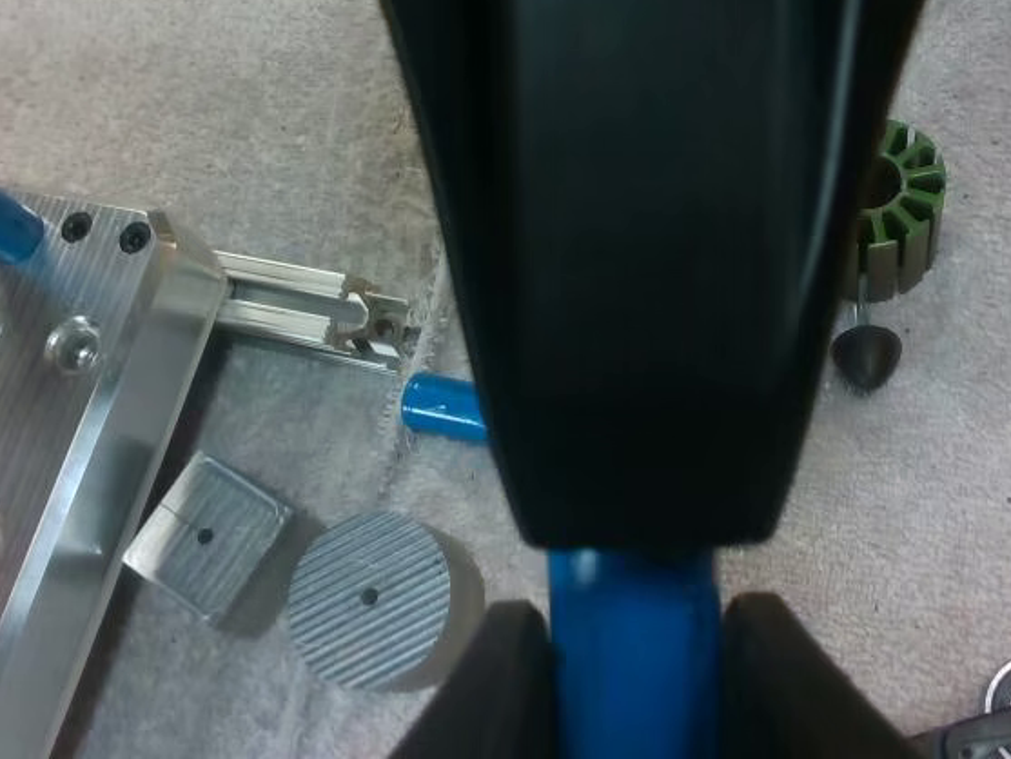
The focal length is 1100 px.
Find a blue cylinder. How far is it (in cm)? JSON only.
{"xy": [630, 612], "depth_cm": 8.7}
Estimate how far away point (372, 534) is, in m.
0.317
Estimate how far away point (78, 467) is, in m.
0.317
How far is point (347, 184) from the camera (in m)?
0.394
